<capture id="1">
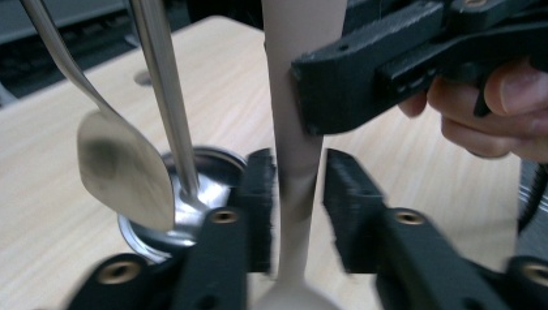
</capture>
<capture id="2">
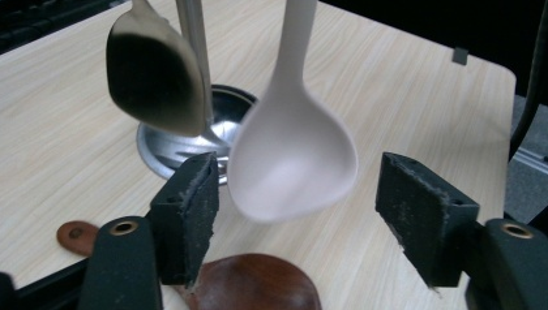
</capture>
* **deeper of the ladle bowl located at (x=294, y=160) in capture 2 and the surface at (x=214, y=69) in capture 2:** The surface at (x=214, y=69) in capture 2.
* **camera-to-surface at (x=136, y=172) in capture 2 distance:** 10.8 inches.
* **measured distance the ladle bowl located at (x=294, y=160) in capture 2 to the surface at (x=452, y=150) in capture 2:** 9.6 inches.
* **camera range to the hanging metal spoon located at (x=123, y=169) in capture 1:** 6.8 inches.
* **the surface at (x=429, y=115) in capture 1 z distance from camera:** 17.0 inches.
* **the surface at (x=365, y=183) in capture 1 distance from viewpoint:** 3.2 inches.
